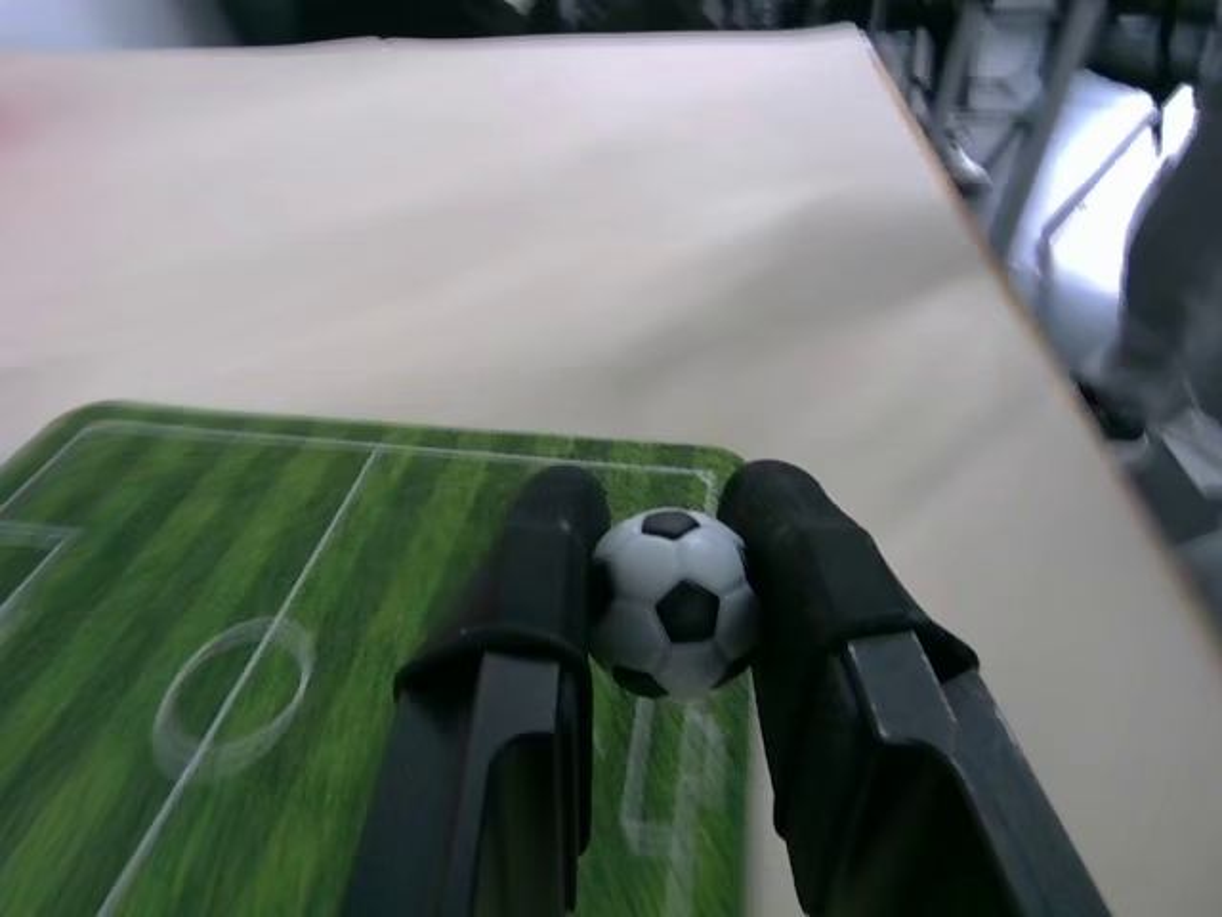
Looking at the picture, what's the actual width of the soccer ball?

1.6 centimeters

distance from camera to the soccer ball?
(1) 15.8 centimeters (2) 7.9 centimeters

2

